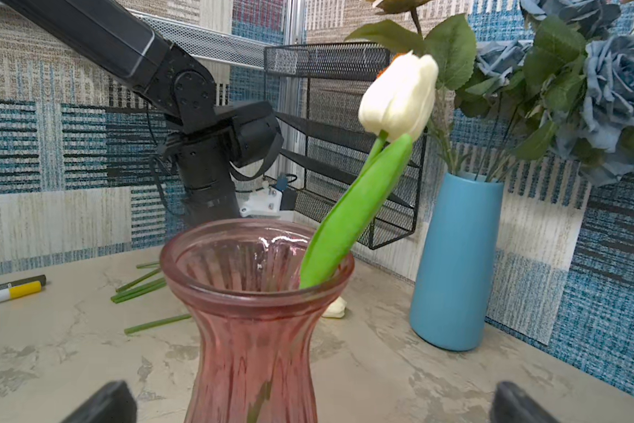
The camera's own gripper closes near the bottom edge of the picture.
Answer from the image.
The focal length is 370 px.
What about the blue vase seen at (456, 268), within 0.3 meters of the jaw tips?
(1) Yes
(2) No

2

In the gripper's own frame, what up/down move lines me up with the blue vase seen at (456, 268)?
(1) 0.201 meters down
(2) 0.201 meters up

1

